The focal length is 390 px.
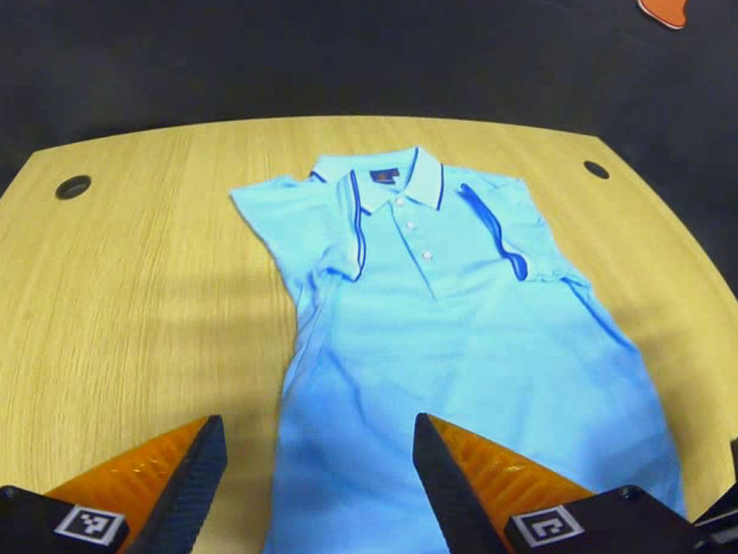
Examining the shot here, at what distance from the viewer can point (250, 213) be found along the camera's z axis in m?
0.400

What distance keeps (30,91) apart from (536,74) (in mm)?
838

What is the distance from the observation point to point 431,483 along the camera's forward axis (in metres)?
0.120

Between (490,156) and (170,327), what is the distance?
1.732 ft

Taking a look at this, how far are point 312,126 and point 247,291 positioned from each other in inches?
14.32

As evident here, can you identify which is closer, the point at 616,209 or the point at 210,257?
the point at 210,257

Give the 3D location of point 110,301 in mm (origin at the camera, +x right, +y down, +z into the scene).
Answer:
(-246, 27, 309)

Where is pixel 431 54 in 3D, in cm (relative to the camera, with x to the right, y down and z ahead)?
(10.9, -39.1, 50.6)

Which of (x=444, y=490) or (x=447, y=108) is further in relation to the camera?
(x=447, y=108)

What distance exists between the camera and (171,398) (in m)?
0.262

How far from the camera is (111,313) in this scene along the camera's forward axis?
300mm

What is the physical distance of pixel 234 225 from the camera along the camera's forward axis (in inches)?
15.58

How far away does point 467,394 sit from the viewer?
0.297 m

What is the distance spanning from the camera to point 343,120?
0.589m

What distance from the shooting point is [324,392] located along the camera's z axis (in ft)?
0.918

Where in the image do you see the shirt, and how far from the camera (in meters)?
(437,366), 0.311 meters

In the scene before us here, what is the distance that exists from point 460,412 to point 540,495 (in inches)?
8.13

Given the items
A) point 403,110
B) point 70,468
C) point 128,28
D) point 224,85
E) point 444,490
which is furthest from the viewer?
point 403,110
